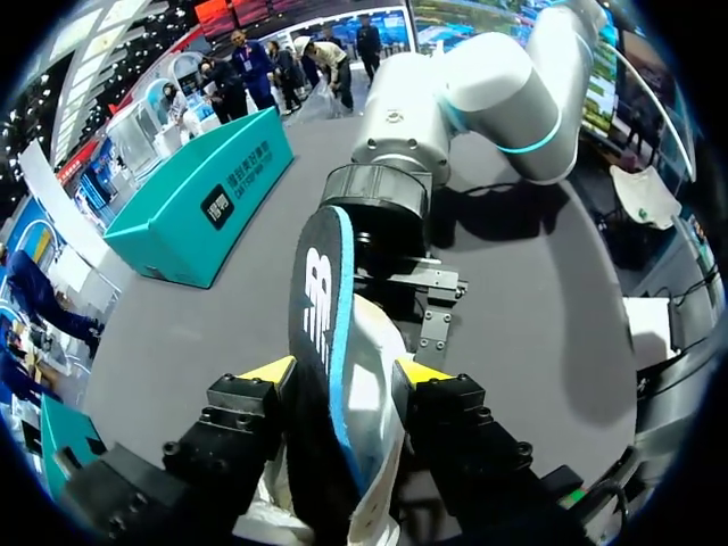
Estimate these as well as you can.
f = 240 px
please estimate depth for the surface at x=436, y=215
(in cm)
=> 31.7
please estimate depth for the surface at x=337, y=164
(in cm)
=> 45.3
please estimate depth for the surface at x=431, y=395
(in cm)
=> 7.6
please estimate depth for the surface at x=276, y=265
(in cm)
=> 31.8
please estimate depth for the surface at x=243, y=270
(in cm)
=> 32.7
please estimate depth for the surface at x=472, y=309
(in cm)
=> 22.8
